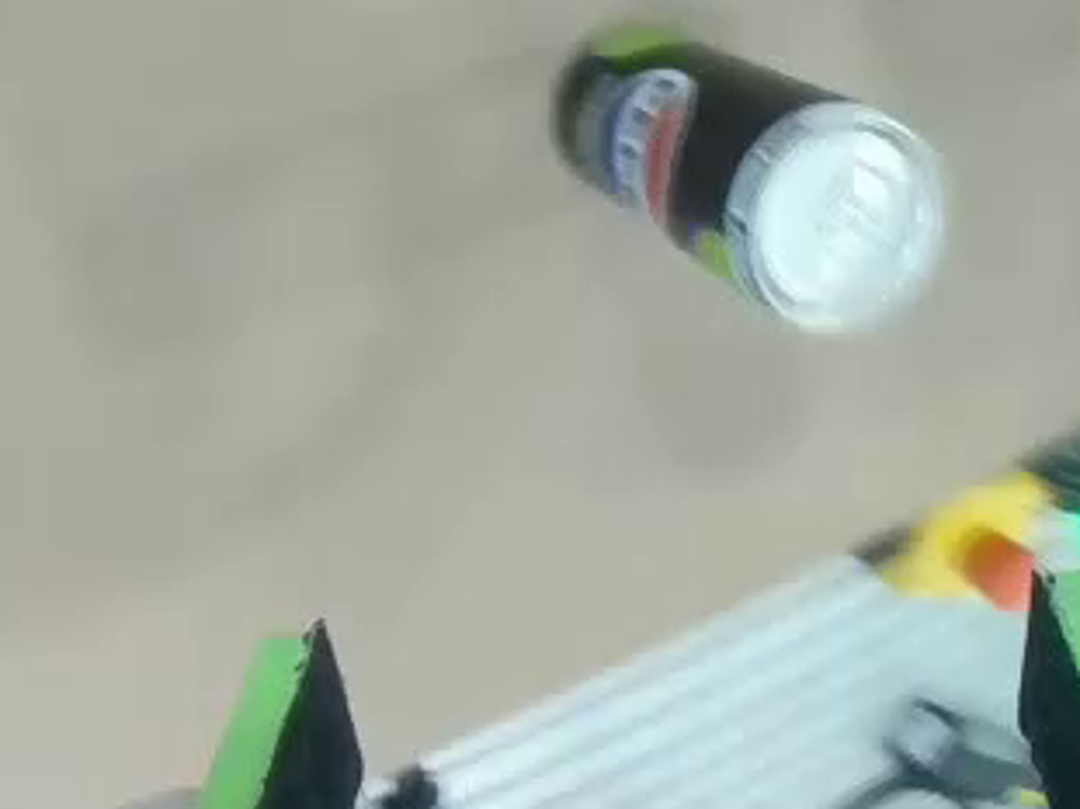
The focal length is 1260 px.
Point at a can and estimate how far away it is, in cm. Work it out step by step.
Position in the image: (776, 178)
Edge pixels: (696, 258), (801, 82)
Span in the image = √((801 − 696)² + (258 − 82)²) = 205 px
Physical span ≈ 5.1 cm
Depth = focal length × physical span ÷ span in the image = 1260 × 5.1 ÷ 205 = 31.3 cm
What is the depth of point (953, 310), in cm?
50.0
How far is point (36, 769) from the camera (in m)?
0.399
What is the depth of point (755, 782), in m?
0.741
